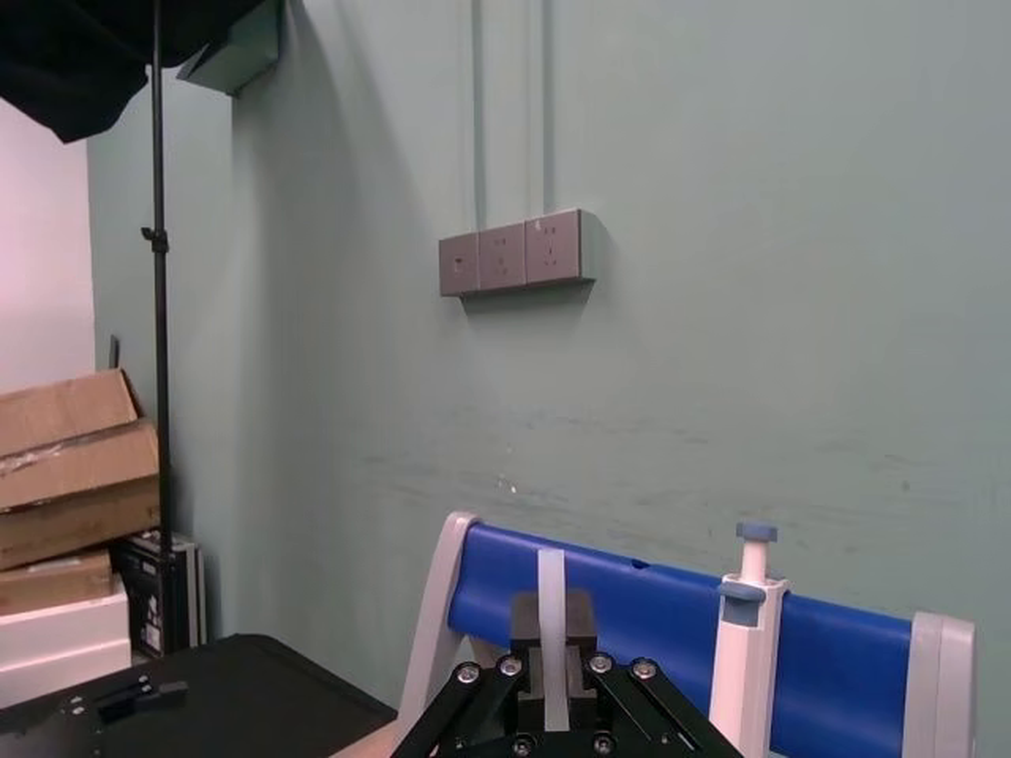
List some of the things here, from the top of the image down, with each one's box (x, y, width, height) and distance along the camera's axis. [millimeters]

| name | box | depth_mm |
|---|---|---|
| black cloth | [0, 0, 262, 142] | 1032 |
| cardboard box | [0, 370, 158, 200] | 1566 |
| cardboard box | [0, 551, 112, 65] | 1518 |
| white box | [0, 576, 130, 94] | 1471 |
| white box | [0, 636, 131, 73] | 1408 |

